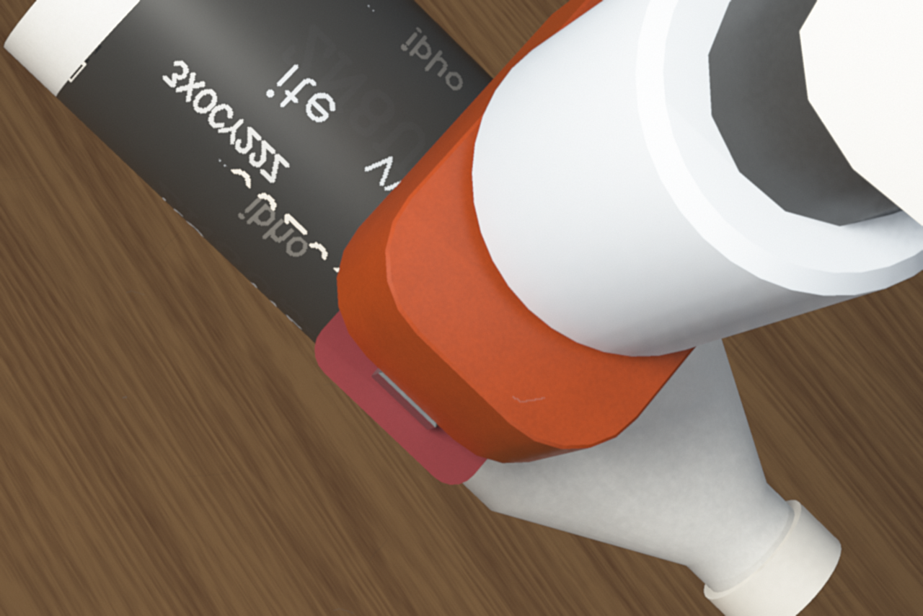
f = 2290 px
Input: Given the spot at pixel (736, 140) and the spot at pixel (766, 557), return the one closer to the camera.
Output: The spot at pixel (736, 140)
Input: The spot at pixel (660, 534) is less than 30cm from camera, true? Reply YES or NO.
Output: NO
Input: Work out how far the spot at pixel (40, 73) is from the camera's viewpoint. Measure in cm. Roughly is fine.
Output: Approx. 48cm
